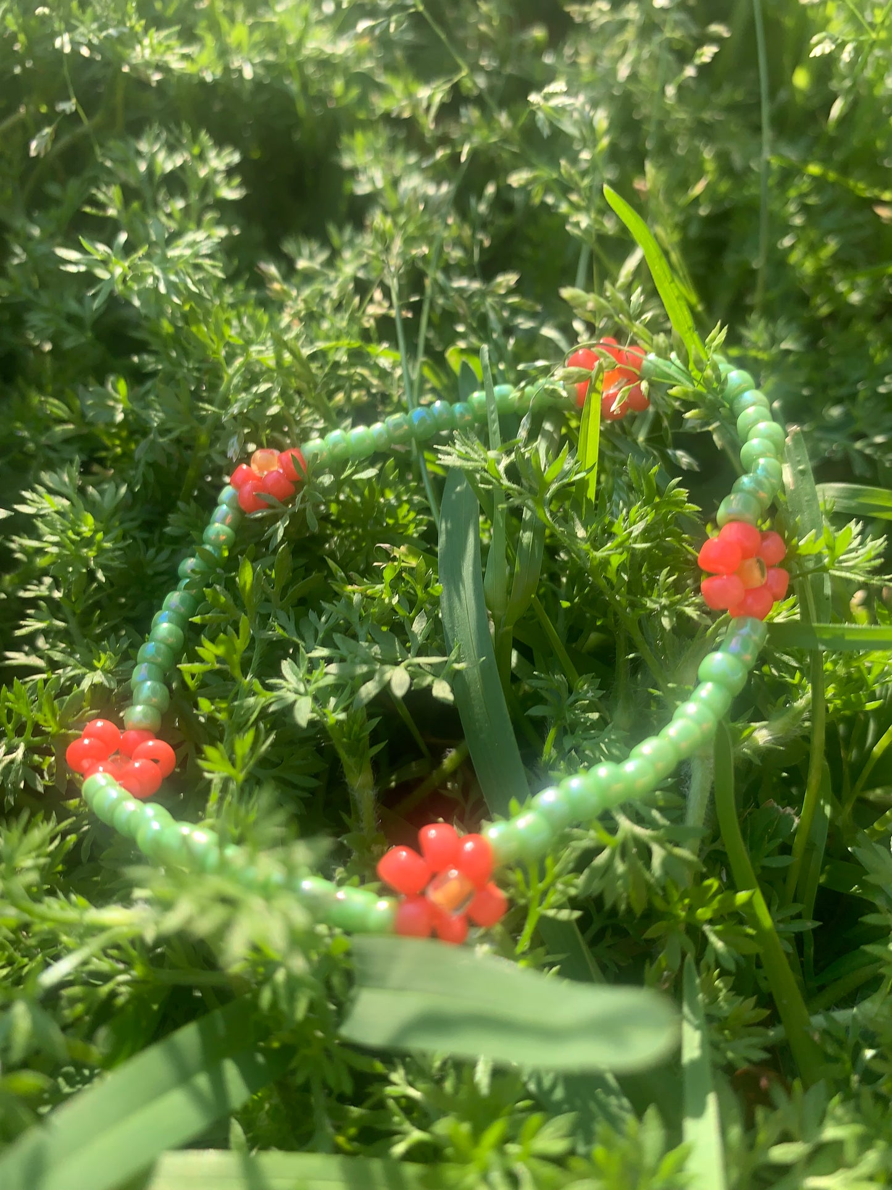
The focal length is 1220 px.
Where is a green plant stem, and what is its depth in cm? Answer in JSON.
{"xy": [762, 919], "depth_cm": 9.3}
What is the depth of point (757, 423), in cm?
10.7
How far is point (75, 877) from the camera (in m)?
0.103
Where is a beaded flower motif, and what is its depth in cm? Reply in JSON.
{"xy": [442, 884], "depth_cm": 8.9}
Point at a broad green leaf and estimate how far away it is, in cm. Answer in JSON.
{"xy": [476, 650], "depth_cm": 10.5}
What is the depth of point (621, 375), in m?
0.114
